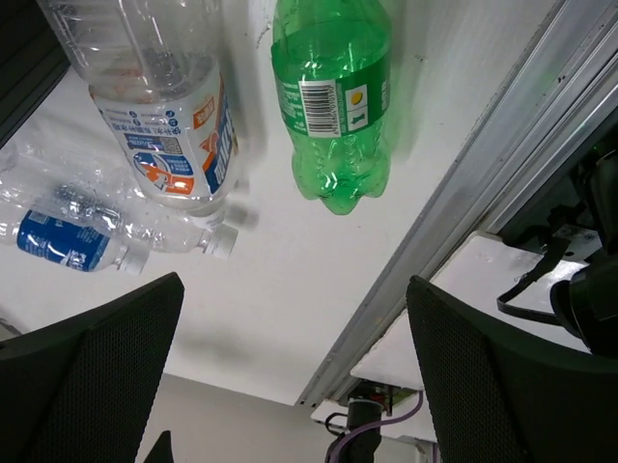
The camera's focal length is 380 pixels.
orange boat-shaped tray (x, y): Orange boat-shaped tray not found.
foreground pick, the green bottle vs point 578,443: point 578,443
